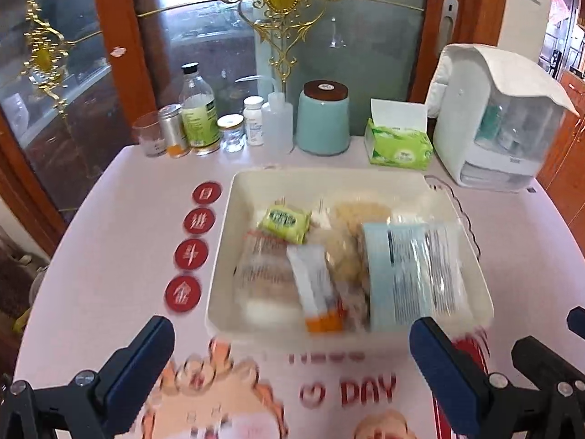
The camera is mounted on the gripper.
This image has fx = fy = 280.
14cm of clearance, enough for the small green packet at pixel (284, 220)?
Yes

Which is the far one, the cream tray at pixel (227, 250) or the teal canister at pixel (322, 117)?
The teal canister

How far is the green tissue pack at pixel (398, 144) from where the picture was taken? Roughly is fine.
Roughly 50cm

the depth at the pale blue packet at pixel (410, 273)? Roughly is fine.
Roughly 30cm

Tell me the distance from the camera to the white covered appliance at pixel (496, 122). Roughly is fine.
Roughly 39cm

